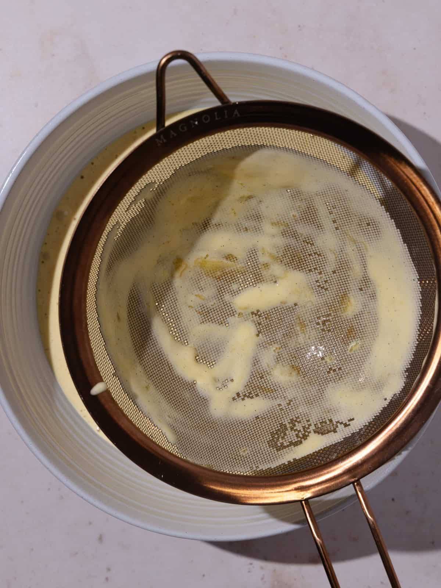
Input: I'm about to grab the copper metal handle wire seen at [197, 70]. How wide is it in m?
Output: 0.035
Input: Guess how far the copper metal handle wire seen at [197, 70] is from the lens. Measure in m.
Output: 0.373
